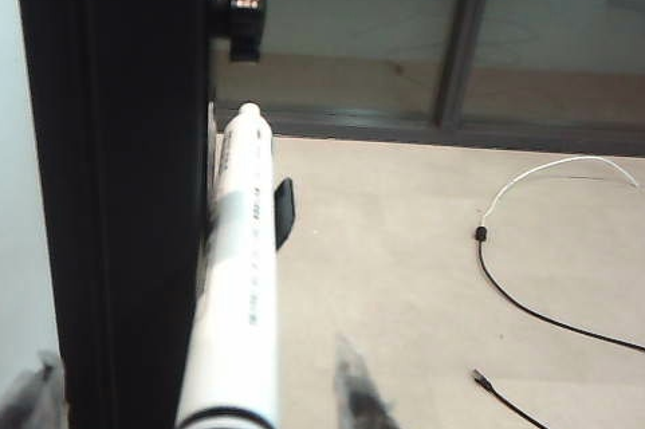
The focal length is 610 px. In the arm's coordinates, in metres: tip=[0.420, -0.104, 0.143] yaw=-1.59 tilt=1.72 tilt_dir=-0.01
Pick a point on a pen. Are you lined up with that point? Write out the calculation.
Pen: pixel (235, 287)
Where the gripper would land if it went straight down: (200, 376)
Gap right in the image ≈ 0.005 m
Gap up in the image ≈ 0.018 m
Image right, in the arm's axes = (cos(yaw), sin(yaw)) = (cos(-1.59), sin(-1.59)) = (-0.019, -1.000)
Image up, in the arm's axes = (-sin(yaw), cos(yaw)) = (1.000, -0.019)
Move = gap right × image right + gap up × image up = 0.005 × (-0.019, -1.000) + 0.018 × (1.000, -0.019) = (0.018, -0.005) m
Target = tip + move = (0.420, -0.104) + (0.018, -0.005) = (0.438, -0.109) m
Length of the move = √(0.018² + (-0.005)²) = 0.019 m
Lined up (within 0.02 m)? 0.019 < 0.02, so yes
